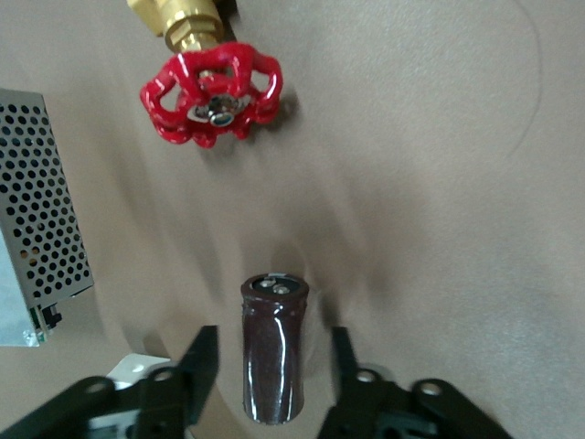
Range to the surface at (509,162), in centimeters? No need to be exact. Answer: Depth: 13 cm.
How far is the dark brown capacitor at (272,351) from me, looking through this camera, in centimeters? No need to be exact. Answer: Roughly 15 cm from the viewpoint.
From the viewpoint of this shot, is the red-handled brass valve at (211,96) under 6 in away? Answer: Yes.
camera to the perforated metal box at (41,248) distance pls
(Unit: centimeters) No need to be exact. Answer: Close to 18 cm.
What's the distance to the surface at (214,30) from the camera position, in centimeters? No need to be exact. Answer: The depth is 14 cm.
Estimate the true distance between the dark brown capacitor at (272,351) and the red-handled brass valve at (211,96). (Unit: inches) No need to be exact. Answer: The distance is about 4 in.
